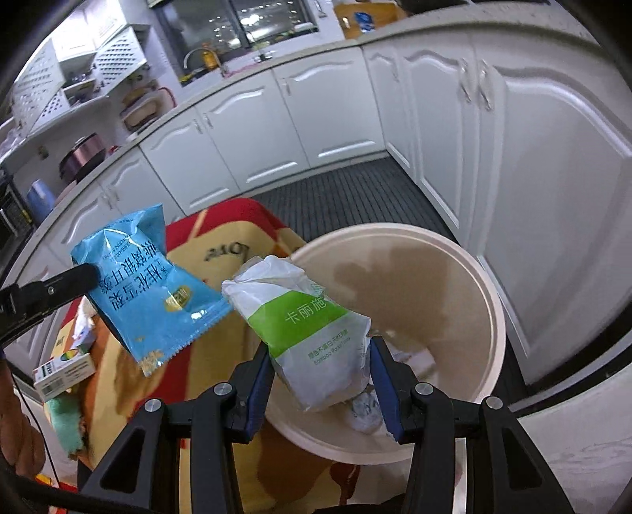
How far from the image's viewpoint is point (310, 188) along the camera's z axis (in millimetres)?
1291

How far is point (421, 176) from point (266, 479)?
40.99 inches

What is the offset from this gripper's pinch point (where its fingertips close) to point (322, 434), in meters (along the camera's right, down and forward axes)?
(0.003, 0.102, 0.061)

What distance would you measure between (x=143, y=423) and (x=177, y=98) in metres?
2.107

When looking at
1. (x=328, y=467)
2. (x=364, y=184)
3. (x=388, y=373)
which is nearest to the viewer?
(x=388, y=373)

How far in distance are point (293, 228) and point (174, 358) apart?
3.234 ft

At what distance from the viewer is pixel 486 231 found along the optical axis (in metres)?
0.509

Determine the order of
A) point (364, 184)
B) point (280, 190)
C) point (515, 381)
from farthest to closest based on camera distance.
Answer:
1. point (280, 190)
2. point (364, 184)
3. point (515, 381)

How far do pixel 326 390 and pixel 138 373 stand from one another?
20.0cm

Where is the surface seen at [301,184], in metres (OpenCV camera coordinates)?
(-0.093, -0.569, 1.351)

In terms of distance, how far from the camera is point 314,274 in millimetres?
323

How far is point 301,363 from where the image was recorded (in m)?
0.100

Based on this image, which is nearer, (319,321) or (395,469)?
(319,321)

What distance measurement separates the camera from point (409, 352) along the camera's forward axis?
40.1 centimetres

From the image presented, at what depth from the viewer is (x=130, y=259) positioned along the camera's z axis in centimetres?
11.9

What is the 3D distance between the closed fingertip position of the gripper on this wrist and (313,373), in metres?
0.030

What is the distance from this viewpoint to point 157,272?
0.407ft

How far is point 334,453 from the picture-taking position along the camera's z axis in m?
0.155

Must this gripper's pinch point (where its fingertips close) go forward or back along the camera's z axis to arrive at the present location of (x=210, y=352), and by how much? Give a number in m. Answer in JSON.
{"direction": "forward", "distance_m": 0.048}

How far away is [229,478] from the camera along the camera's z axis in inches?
1.73

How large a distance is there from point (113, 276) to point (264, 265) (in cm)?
10.2

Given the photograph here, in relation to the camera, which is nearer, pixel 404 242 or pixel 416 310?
pixel 404 242

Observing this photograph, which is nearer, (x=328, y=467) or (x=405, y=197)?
(x=328, y=467)

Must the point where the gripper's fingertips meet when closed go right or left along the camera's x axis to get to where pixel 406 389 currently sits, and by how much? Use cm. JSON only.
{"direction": "right", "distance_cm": 3.1}

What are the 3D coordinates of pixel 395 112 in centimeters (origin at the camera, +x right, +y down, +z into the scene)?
(34.0, -73.6, 84.2)

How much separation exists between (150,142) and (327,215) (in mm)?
1174

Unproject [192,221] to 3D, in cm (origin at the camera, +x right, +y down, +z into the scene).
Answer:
(-18.8, -8.9, 32.3)
